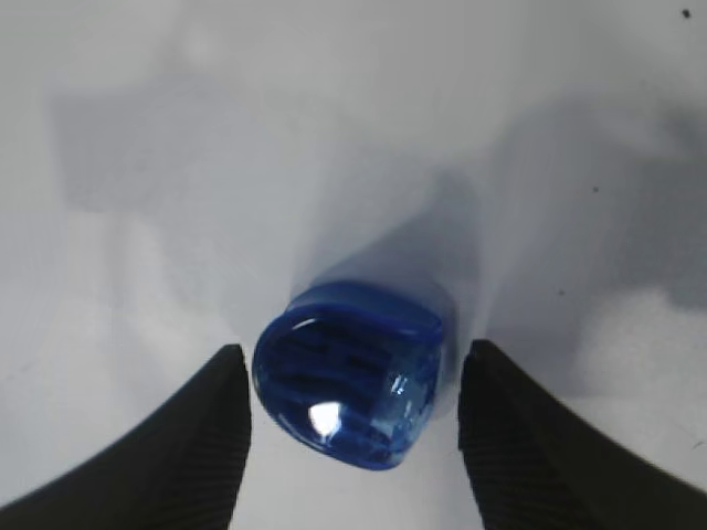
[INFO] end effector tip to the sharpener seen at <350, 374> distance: 6 mm
